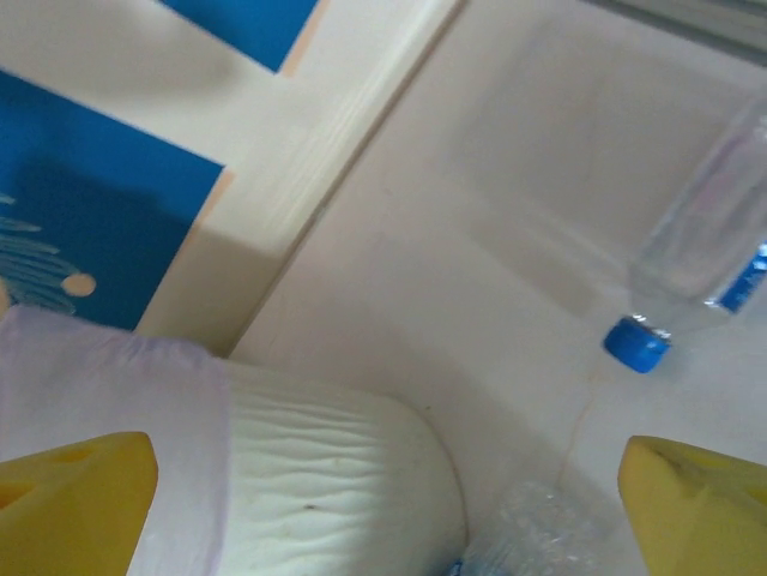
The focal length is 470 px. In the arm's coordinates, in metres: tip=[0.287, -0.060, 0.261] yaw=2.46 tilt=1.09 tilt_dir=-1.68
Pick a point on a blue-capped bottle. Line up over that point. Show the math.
Blue-capped bottle: pixel (707, 252)
Going straight down, the gripper lands at: (714, 468)
Gap right in the image ≈ 0.023 m
Gap up in the image ≈ 0.121 m
Image right, in the arm's axes = (cos(yaw), sin(yaw)) = (cos(2.46), sin(2.46)) = (-0.777, 0.630)
Image up, in the arm's axes = (-sin(yaw), cos(yaw)) = (-0.630, -0.777)
Move = gap right × image right + gap up × image up = 0.023 × (-0.777, 0.630) + 0.121 × (-0.630, -0.777) = (-0.094, -0.080) m
Target = tip + move = (0.287, -0.060) + (-0.094, -0.080) = (0.193, -0.140) m
Distance to move = √((-0.094)² + (-0.080)²) = 0.123 m
Lined up before the move (within 0.02 m)? 0.123 ≥ 0.02, so no
